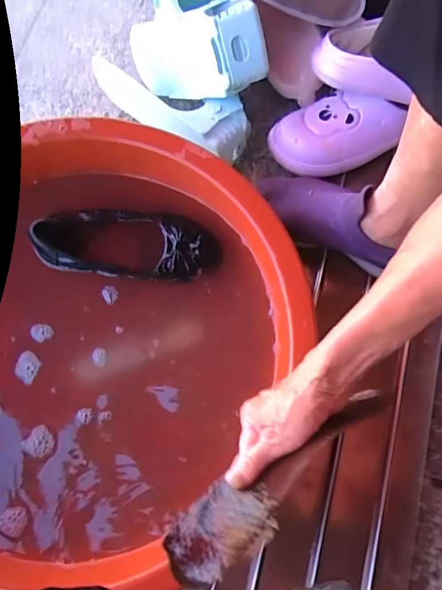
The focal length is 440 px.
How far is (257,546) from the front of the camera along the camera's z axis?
329mm

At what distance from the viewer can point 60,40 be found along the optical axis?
0.774m

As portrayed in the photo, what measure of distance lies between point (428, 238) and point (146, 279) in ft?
1.138

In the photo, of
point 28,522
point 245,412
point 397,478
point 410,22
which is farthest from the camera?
point 397,478

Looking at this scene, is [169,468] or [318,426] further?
[169,468]

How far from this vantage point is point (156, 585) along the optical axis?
1.346 ft

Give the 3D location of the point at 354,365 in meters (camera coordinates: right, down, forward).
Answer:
(0.104, 0.055, 0.340)

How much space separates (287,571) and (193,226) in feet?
2.163

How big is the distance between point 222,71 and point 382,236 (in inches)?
10.79

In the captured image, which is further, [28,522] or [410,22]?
[28,522]

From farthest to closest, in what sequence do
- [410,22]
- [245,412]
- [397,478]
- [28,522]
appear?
[397,478], [28,522], [245,412], [410,22]

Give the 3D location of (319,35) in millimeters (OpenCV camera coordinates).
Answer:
(126, -329, 556)

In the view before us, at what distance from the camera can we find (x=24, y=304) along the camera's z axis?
0.545 meters

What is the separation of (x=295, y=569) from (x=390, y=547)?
0.343m

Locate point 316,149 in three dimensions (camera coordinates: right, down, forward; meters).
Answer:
(0.130, -0.197, 0.592)

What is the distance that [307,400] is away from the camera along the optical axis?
0.345 meters

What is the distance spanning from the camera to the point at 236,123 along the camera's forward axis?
0.593 m

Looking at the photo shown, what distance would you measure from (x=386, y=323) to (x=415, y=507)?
35.6cm

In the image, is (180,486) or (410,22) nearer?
(410,22)

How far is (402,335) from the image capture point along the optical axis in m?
0.323

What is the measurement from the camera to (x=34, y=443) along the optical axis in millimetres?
504

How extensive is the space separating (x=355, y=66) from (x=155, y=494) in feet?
1.802

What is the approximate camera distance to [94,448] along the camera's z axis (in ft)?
1.665
